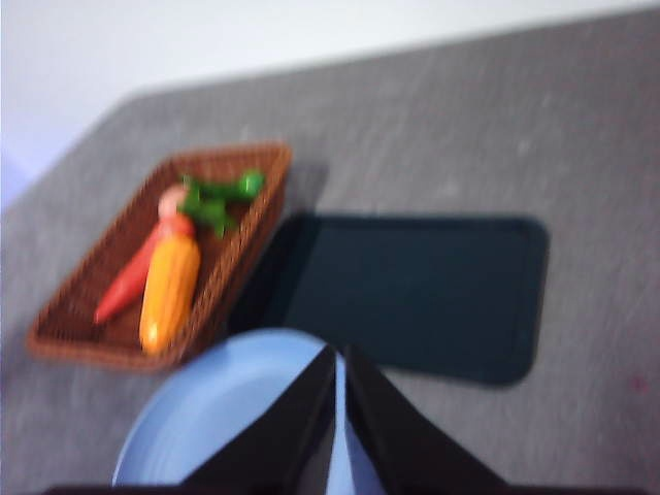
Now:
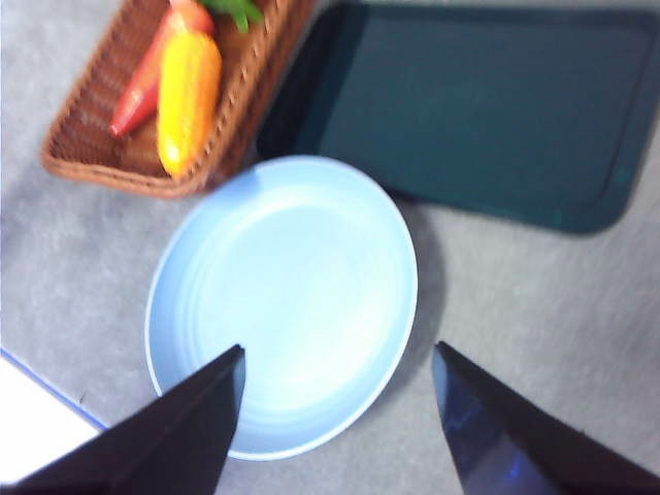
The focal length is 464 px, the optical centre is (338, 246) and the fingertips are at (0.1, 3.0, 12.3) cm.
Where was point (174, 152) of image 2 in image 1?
[154, 332]
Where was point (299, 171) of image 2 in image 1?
[266, 344]
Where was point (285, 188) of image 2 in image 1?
[252, 359]
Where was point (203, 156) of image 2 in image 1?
[181, 334]
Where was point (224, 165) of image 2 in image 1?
[199, 341]
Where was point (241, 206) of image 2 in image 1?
[210, 379]
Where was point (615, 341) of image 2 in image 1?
[541, 478]
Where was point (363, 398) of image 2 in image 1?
out of view
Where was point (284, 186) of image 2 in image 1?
[251, 357]
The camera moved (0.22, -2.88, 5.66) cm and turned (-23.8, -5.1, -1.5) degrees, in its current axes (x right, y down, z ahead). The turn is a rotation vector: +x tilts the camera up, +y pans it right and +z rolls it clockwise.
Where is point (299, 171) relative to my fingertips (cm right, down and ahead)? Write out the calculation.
Match in image 1: (266, 344)
Lens distortion: small
With the camera's turn undone = (266, 344) rotated by (23.8, 5.1, 1.5) degrees = (308, 147)
Disparity in y = 147 - 171 = -24 px
Pixels from centre = 147 - 246 = -99 px
Depth = (focal length · move down - pixels from centre · move ahead) / disparity = (464 · (-2.88) - (-99) · 5.66) / (-24) = (-1336.32 - (-560.34)) / (-24) = -775.98 / (-24) = 32.3 cm
Right of the camera = (x - centre x) · depth / focal length = (299 - 338) · 32.3 / 464 = -2.7 cm
Down from the camera = (y - centre y) · depth / focal length = (171 - 246) · 32.3 / 464 = -5.2 cm
Offset = (right, down, depth) - fingertips = (-2.7, -5.2, 32.3) - (0.1, 3.0, 12.3) = (-2.8, -8.2, 20.0) cm
Is that point where the fingertips would close? no
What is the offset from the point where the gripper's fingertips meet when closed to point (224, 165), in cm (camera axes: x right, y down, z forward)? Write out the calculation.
Match in image 1: (199, 341)
Lens distortion: small
With the camera's turn undone = (199, 341) rotated by (23.8, 5.1, 1.5) degrees = (243, 142)
Disparity in y = 142 - 165 = -23 px
Pixels from centre = 142 - 246 = -104 px
Depth = (focal length · move down - pixels from centre · move ahead) / disparity = (464 · (-2.88) - (-104) · 5.66) / (-23) = (-1336.32 - (-588.64)) / (-23) = -747.68 / (-23) = 32.5 cm
Right of the camera = (x - centre x) · depth / focal length = (224 - 338) · 32.5 / 464 = -8.0 cm
Down from the camera = (y - centre y) · depth / focal length = (165 - 246) · 32.5 / 464 = -5.7 cm
Offset = (right, down, depth) - fingertips = (-8.0, -5.7, 32.5) - (0.1, 3.0, 12.3) = (-8.1, -8.7, 20.2) cm
Is that point where the fingertips would close? no
